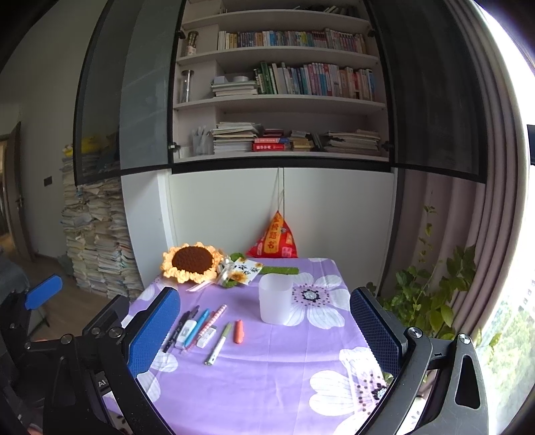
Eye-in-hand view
Is the 2.8 cm opening of the gripper too small for the frosted plastic cup at (279, 296)? True or false? True.
With respect to the frosted plastic cup at (279, 296), what is the relative position of the crocheted sunflower at (196, 263) along the camera's left/right, up/down and forward/back axes? 23.1 cm left, 3.3 cm up and 18.2 cm forward.
